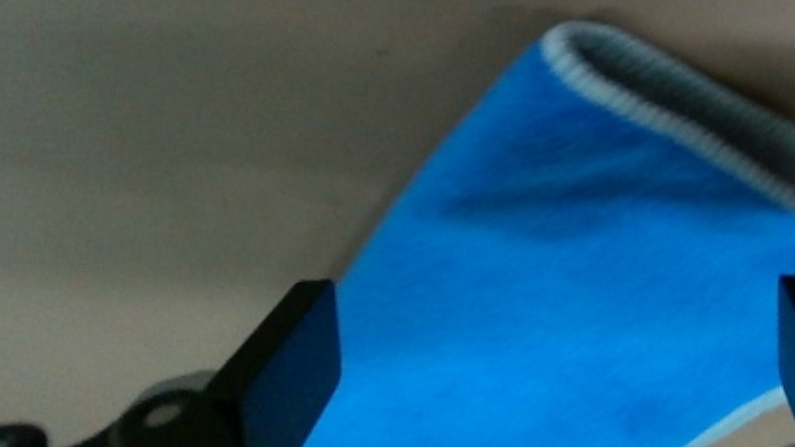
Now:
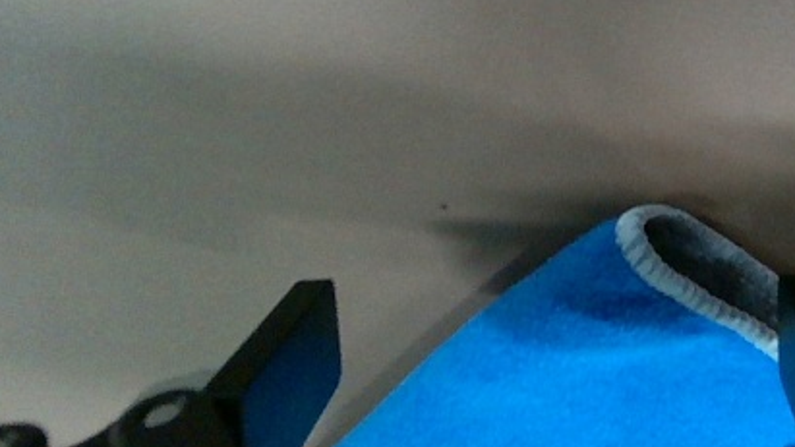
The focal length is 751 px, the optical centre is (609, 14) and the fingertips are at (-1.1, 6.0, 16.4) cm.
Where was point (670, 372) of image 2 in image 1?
[625, 190]
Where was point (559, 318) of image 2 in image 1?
[507, 142]
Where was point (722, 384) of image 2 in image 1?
[679, 198]
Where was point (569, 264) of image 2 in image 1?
[508, 89]
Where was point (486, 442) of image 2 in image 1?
[459, 281]
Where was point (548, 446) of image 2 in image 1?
[520, 277]
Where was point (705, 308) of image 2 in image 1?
[646, 118]
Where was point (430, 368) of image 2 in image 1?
[393, 215]
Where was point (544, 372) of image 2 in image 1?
[501, 201]
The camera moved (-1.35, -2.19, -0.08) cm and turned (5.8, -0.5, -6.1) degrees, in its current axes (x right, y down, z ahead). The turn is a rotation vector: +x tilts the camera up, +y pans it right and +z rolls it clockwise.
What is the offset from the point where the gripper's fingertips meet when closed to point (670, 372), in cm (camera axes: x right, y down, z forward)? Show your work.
Same point in image 1: (625, 190)
Lens distortion: small
Without the rotation = (625, 190) rotated by (-5.8, 0.5, 6.1) degrees = (609, 273)
Shift in y = 273 - 372 = -99 px
Pixels from centre = 273 - 14 = 259 px
Depth = (focal length × move down - pixels from centre × move ahead) / shift = (751 × (-2.19) - 259 × (-0.08)) / (-99) = (-1644.69 - (-20.72)) / (-99) = -1623.97 / (-99) = 16.4 cm
Right of the camera = (x - centre x) × depth / focal length = (670 - 609) × 16.4 / 751 = 1.3 cm
Down from the camera = (y - centre y) × depth / focal length = (372 - 14) × 16.4 / 751 = 7.8 cm
Offset = (right, down, depth) - fingertips = (1.3, 7.8, 16.4) - (-1.1, 6.0, 16.4) = (2.4, 1.8, 0.0) cm
Between the fingers? no
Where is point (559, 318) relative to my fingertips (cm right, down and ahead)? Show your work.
Same point in image 1: (507, 142)
Lens distortion: small
Without the rotation = (507, 142) rotated by (-5.8, 0.5, 6.1) degrees = (494, 210)
Shift in y = 210 - 318 = -108 px
Pixels from centre = 210 - 14 = 196 px
Depth = (focal length × move down - pixels from centre × move ahead) / shift = (751 × (-2.19) - 196 × (-0.08)) / (-108) = (-1644.69 - (-15.68)) / (-108) = -1629.01 / (-108) = 15.1 cm
Right of the camera = (x - centre x) × depth / focal length = (559 - 609) × 15.1 / 751 = -1.0 cm
Down from the camera = (y - centre y) × depth / focal length = (318 - 14) × 15.1 / 751 = 6.1 cm
Offset = (right, down, depth) - fingertips = (-1.0, 6.1, 15.1) - (-1.1, 6.0, 16.4) = (0.1, 0.1, -1.3) cm
Between the fingers? yes
